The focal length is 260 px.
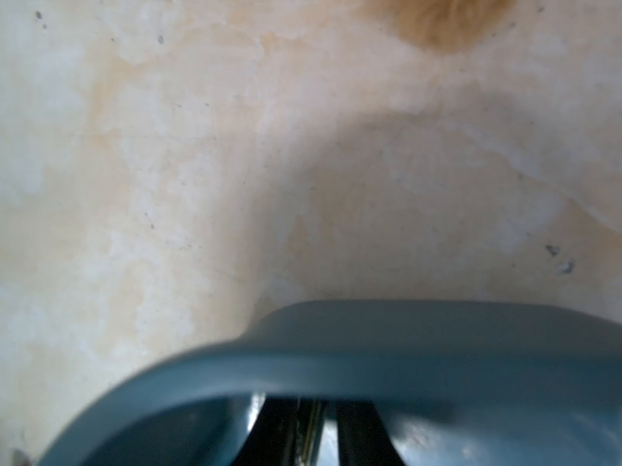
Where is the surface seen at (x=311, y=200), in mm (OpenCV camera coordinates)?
(0, -11, 91)

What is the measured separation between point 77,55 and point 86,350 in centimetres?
10.8

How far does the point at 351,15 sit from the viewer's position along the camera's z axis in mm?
86

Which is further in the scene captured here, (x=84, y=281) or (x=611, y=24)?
(x=84, y=281)

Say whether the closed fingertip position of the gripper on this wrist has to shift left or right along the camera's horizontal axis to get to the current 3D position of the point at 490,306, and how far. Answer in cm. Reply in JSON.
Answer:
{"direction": "right", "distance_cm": 5.5}

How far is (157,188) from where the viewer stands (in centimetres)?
9.6

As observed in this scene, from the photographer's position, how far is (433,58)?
0.085 meters

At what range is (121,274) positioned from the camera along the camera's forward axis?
0.100 m

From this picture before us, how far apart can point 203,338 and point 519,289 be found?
11.0 centimetres

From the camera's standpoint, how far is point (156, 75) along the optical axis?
94 millimetres

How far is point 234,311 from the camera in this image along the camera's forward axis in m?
0.096

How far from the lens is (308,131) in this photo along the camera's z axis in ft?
0.294

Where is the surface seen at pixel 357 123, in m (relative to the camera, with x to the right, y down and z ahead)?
(0.016, -0.035, 0.088)

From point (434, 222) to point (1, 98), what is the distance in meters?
0.173

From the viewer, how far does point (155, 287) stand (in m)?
0.099

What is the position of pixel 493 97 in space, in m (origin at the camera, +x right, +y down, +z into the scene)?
(0.058, -0.040, 0.084)

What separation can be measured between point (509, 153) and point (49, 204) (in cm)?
16.9

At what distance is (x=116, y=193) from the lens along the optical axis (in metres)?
0.098

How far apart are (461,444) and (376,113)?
10.5 centimetres

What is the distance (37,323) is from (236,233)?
93 mm

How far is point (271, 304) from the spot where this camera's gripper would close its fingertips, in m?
0.030

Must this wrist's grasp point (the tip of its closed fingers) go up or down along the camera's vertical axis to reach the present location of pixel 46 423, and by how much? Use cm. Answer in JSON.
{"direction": "down", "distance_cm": 2.5}

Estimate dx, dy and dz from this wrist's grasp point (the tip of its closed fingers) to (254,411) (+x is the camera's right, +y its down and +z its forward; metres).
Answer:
(-0.023, 0.012, 0.002)
